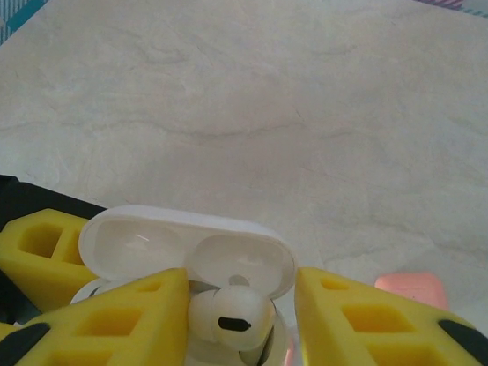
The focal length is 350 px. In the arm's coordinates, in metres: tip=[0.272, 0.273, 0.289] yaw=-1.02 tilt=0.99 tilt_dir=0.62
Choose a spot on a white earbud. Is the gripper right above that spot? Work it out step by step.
White earbud: at (232, 315)
Where the gripper would land: (240, 286)
Error right in the picture ≈ -0.001 m
Error up in the picture ≈ -0.008 m
Picture right, in the arm's axes = (cos(yaw), sin(yaw)) = (cos(-1.02), sin(-1.02)) = (0.523, -0.852)
Picture up, in the arm's axes = (-sin(yaw), cos(yaw)) = (0.852, 0.523)
Move = error right · picture right + error up · picture up = -0.001 · (0.523, -0.852) + (-0.008) · (0.852, 0.523) = (-0.007, -0.003) m
Target = tip + move = (0.272, 0.273) + (-0.007, -0.003) = (0.265, 0.270) m
Length of the move = √((-0.007)² + (-0.003)²) = 0.008 m
Lined up (within 0.02 m)? 0.008 < 0.02, so yes
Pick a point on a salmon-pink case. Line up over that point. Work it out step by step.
Salmon-pink case: at (410, 287)
Where the gripper would land: (240, 286)
Error right in the picture ≈ 0.132 m
Error up in the picture ≈ 0.037 m
Picture right, in the arm's axes = (cos(yaw), sin(yaw)) = (cos(-1.02), sin(-1.02)) = (0.523, -0.852)
Picture up, in the arm's axes = (-sin(yaw), cos(yaw)) = (0.852, 0.523)
Move = error right · picture right + error up · picture up = 0.132 · (0.523, -0.852) + 0.037 · (0.852, 0.523) = (0.101, -0.093) m
Target = tip + move = (0.272, 0.273) + (0.101, -0.093) = (0.373, 0.180) m
Length of the move = √(0.101² + (-0.093)²) = 0.137 m
Lined up already (within 0.02 m)? 0.137 ≥ 0.02, so no
